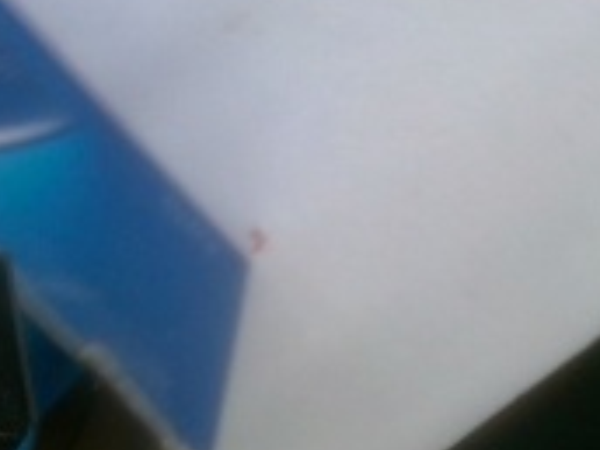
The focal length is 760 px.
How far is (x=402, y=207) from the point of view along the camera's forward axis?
0.34m

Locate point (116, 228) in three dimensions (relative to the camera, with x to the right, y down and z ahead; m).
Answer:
(-0.058, 0.001, 0.243)

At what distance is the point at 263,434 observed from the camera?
1.216 ft

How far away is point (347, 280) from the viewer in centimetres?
34.8

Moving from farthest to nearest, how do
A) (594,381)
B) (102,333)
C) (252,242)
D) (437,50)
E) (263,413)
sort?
(594,381), (263,413), (252,242), (437,50), (102,333)

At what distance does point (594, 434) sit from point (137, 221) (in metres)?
0.34

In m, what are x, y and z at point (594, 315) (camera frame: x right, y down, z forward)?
(0.140, 0.043, 0.355)

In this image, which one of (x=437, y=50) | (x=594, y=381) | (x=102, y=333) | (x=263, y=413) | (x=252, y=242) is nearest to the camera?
(x=102, y=333)

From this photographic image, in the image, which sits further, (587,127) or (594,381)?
(594,381)

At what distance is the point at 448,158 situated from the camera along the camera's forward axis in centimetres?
33.3

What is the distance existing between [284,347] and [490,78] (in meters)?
0.15

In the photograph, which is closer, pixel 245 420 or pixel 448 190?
pixel 448 190

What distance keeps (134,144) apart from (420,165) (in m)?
0.12

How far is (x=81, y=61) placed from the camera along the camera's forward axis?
320 mm

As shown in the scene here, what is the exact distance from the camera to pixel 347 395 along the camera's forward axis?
0.36 metres

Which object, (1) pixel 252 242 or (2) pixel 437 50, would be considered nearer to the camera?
(2) pixel 437 50

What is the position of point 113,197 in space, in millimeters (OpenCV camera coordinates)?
(-63, -9, 260)

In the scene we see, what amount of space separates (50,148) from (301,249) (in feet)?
0.44

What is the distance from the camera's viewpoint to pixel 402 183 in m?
0.34

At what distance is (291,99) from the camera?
0.33 metres

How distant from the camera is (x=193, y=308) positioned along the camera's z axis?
253 mm

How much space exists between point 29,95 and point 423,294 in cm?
19.1

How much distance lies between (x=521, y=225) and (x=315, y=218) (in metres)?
0.09
